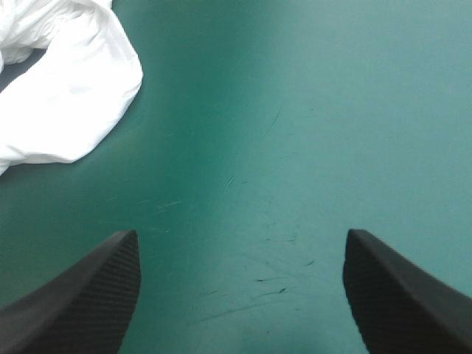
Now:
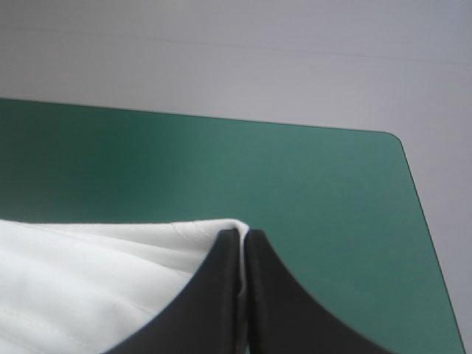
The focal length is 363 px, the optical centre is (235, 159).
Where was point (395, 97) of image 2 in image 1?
out of view
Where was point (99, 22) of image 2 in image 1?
out of view
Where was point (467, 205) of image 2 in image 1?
out of view
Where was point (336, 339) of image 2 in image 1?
on the gripper
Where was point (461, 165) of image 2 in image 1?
out of view
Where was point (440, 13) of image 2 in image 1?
out of view
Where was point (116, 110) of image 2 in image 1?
out of view
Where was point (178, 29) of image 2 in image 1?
out of view
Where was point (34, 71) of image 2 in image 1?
out of view
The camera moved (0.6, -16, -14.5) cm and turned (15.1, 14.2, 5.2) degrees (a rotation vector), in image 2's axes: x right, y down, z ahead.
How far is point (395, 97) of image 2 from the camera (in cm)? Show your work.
Same point in image 1: out of view, so can't triangulate
Estimated depth ≈ 90.2 cm
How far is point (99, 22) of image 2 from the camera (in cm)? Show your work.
Same point in image 1: out of view, so can't triangulate
Estimated depth ≈ 103.9 cm
